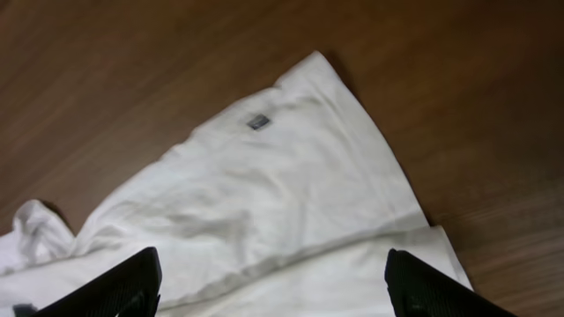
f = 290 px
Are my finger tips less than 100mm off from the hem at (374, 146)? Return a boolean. False
